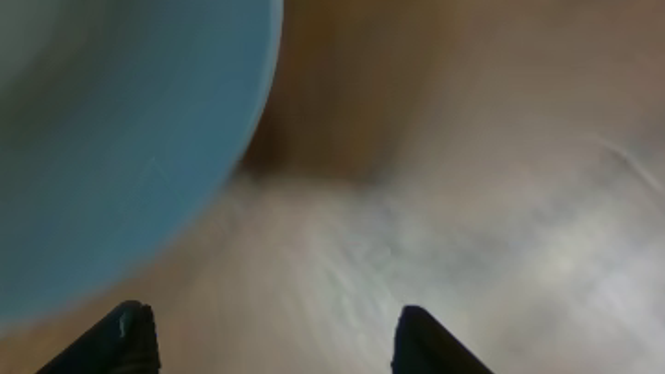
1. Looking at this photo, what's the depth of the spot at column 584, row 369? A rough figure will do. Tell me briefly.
It's about 15 centimeters away.
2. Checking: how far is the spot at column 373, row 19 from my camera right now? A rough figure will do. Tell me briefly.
Estimated at 12 centimeters.
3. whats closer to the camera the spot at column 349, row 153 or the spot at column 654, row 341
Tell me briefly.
Should be the spot at column 349, row 153.
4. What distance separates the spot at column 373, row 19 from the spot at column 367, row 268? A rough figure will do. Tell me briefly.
Somewhere around 5 centimeters.
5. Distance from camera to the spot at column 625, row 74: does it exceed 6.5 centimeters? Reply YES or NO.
YES
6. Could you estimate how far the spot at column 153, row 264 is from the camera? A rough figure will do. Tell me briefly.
The depth is 13 centimeters.
